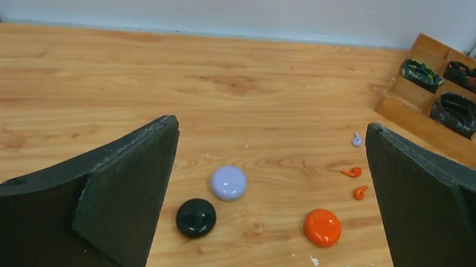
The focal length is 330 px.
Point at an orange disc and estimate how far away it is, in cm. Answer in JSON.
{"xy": [322, 224], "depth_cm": 42.6}
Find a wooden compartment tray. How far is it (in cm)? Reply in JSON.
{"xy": [398, 108], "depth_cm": 62.5}
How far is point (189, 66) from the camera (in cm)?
62.8
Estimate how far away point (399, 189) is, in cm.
10.5
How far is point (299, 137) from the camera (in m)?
0.558
